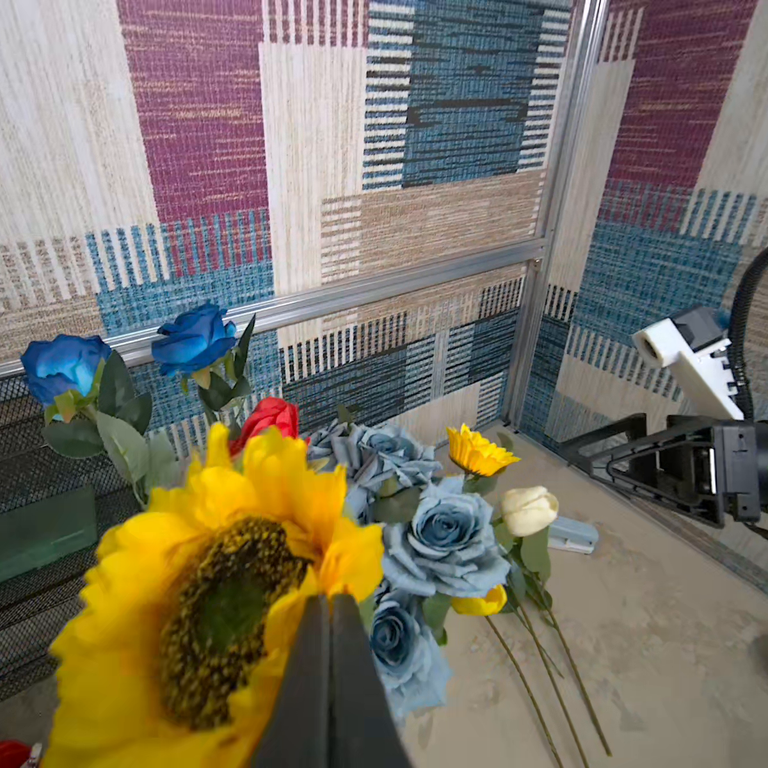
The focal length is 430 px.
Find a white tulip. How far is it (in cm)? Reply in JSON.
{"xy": [528, 505], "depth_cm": 36.1}
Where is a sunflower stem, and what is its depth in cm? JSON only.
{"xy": [507, 644], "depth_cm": 58.0}
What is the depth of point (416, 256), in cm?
70.6
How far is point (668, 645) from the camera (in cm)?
57.9
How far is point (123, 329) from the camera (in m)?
0.50
